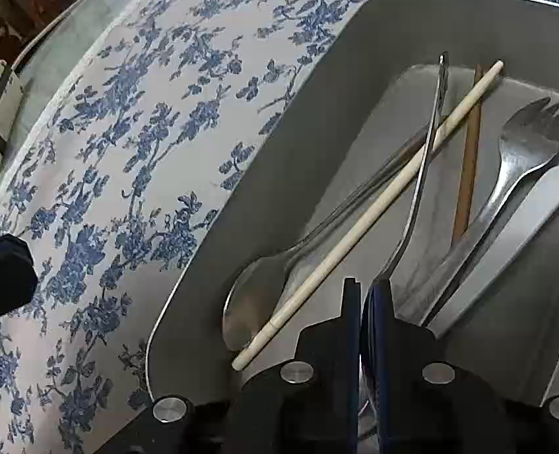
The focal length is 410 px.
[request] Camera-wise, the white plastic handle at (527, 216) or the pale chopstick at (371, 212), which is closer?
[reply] Between the white plastic handle at (527, 216) and the pale chopstick at (371, 212), the lens is nearest to the white plastic handle.
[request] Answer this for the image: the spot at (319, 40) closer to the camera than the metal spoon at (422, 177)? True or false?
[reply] false
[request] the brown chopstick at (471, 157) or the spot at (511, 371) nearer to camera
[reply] Measured from the camera, the closer of the brown chopstick at (471, 157) and the spot at (511, 371) is the spot at (511, 371).
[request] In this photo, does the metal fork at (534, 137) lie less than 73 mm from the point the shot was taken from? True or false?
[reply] false
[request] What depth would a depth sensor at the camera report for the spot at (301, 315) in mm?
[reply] The camera's distance to the spot at (301, 315) comes out to 177 mm.
